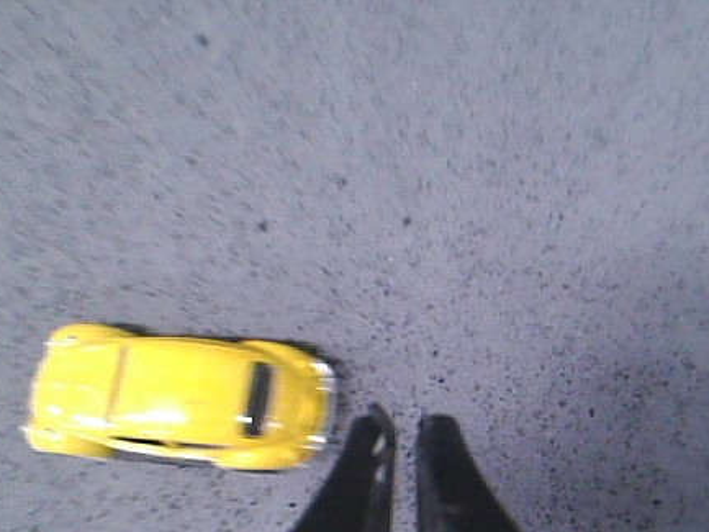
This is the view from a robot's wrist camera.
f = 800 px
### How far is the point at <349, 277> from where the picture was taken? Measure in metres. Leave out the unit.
0.326

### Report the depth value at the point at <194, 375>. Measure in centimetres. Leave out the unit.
28.1

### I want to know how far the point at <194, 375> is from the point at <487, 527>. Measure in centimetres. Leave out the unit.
20.9

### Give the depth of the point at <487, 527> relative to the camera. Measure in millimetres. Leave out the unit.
83

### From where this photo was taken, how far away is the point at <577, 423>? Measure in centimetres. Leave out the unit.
30.3

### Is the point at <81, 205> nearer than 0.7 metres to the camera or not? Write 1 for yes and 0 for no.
1

